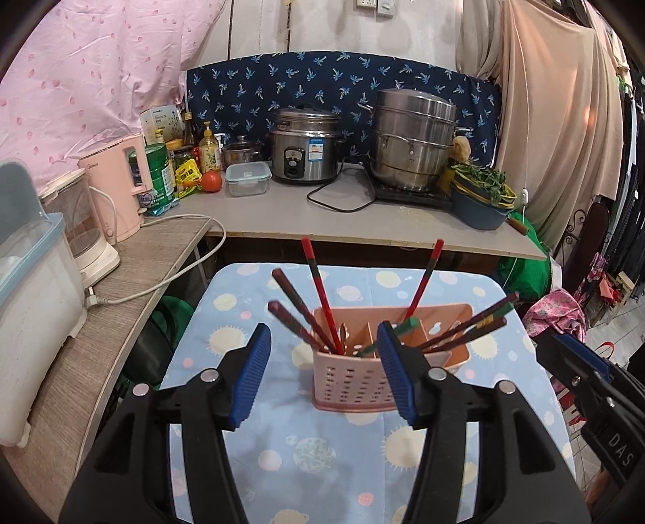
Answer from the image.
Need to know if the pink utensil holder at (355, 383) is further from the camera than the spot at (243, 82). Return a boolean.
False
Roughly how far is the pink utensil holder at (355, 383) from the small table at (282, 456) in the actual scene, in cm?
13.9
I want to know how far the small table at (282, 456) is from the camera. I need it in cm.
23.4
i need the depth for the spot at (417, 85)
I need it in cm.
79.4
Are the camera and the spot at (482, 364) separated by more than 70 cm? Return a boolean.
False
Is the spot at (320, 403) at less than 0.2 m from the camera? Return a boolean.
False
